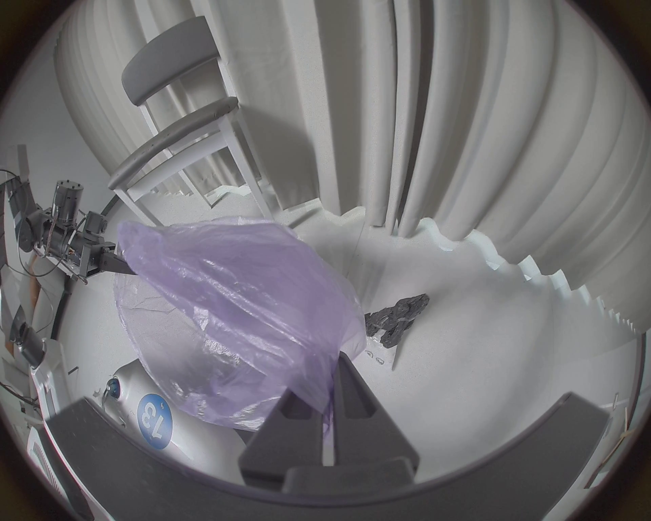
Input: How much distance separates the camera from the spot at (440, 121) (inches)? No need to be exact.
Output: Its depth is about 9 inches.
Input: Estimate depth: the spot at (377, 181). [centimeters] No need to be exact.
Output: Its depth is about 41 centimeters.
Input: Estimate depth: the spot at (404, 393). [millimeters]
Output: 326 millimeters or so.
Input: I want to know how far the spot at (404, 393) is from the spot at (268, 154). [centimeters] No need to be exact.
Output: Estimated: 73 centimeters.
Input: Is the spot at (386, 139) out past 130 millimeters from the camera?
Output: yep
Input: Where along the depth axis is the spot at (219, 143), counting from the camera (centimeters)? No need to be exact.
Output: The camera is 31 centimeters from the spot at (219, 143).
